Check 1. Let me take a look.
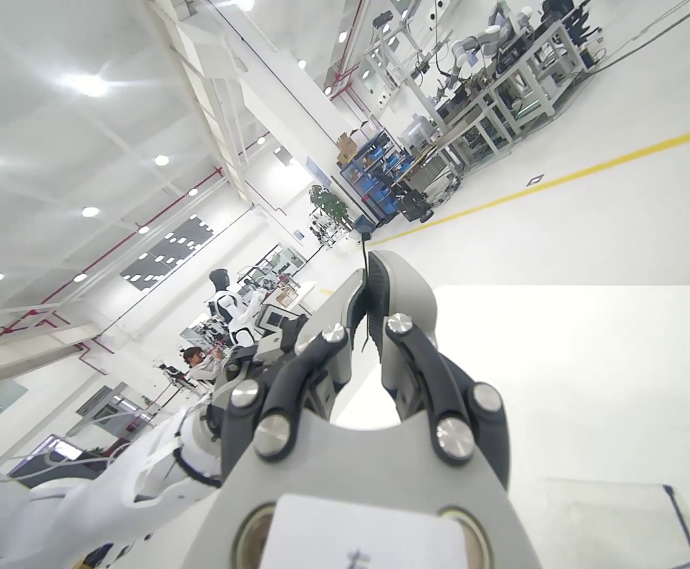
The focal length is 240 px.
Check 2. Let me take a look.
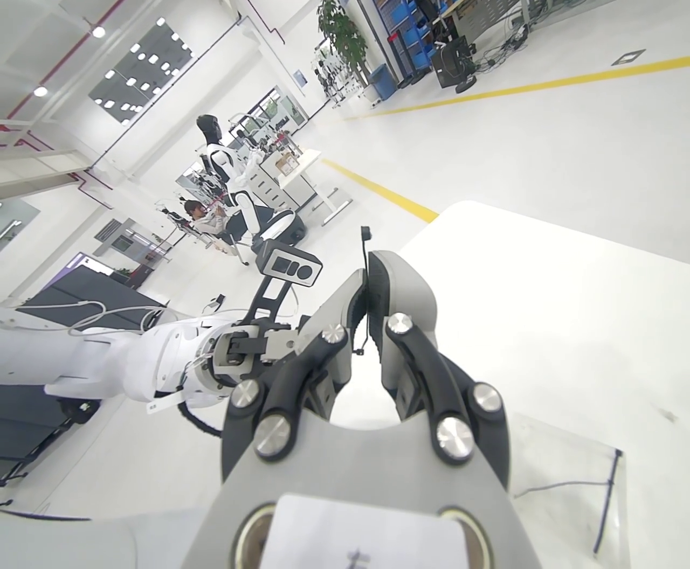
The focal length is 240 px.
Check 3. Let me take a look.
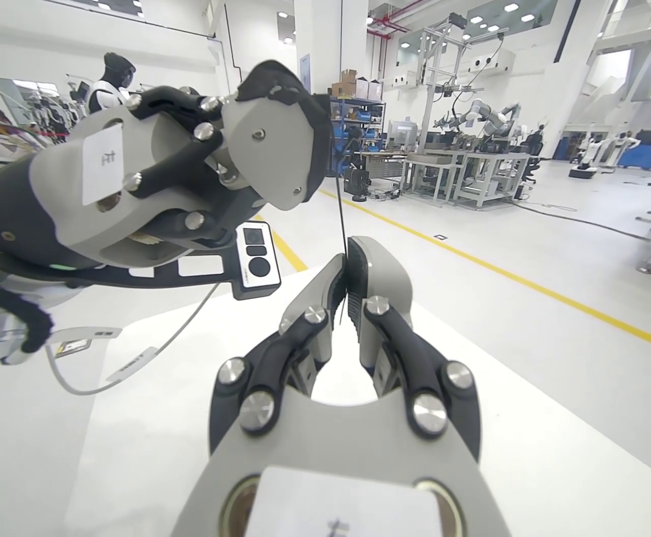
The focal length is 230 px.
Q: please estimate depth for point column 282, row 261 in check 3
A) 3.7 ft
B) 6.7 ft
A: B) 6.7 ft
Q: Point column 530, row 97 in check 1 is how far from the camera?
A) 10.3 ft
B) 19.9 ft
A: A) 10.3 ft
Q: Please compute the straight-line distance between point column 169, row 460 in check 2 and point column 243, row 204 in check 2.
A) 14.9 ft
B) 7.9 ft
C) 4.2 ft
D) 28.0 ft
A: B) 7.9 ft
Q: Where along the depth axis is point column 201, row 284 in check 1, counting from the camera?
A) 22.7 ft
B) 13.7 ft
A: A) 22.7 ft
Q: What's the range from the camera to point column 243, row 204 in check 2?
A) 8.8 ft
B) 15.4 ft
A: A) 8.8 ft
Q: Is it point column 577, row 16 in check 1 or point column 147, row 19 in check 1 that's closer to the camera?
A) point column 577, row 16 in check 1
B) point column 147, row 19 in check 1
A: A) point column 577, row 16 in check 1
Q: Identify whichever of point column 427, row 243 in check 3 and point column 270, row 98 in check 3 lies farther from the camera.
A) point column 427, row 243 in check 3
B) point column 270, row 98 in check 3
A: A) point column 427, row 243 in check 3
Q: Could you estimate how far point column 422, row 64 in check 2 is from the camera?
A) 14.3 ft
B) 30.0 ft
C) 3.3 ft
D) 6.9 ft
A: A) 14.3 ft
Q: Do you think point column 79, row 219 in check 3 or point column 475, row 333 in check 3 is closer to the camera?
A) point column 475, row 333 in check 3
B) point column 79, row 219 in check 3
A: B) point column 79, row 219 in check 3
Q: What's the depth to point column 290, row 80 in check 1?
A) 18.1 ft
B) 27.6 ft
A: A) 18.1 ft
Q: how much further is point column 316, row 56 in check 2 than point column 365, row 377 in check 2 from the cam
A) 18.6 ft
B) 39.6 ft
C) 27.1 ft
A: A) 18.6 ft
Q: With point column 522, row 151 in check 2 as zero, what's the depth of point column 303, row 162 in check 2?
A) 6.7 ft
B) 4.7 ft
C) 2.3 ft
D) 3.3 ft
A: D) 3.3 ft
